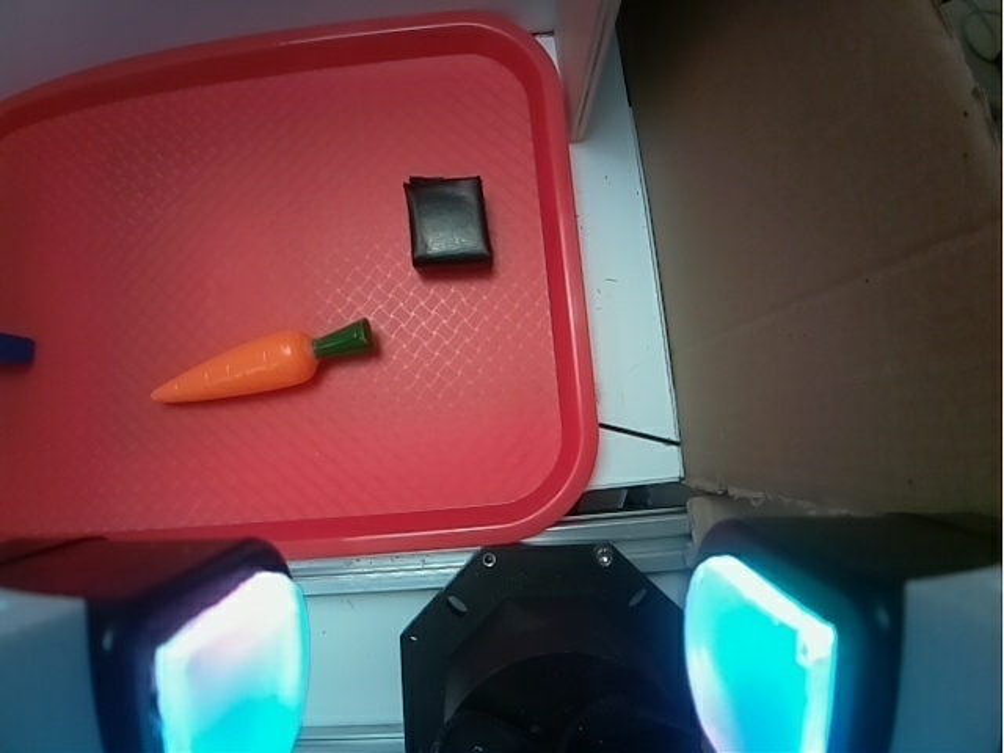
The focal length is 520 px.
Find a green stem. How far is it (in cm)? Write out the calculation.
Position in the image: (344, 339)
Endpoints: (315, 352), (373, 332)
Apparent size = sqrt((373 - 315)**2 + (352 - 332)**2) = 61 px
Physical size ~ 3.3 cm
Distance from the camera = focal length * physical size / apparent size = 520 * 3.3 / 61 = 28.1 cm
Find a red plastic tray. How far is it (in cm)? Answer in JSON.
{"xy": [574, 314], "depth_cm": 27.6}
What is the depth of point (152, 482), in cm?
28.7
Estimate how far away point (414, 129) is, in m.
0.298
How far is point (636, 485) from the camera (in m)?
0.282
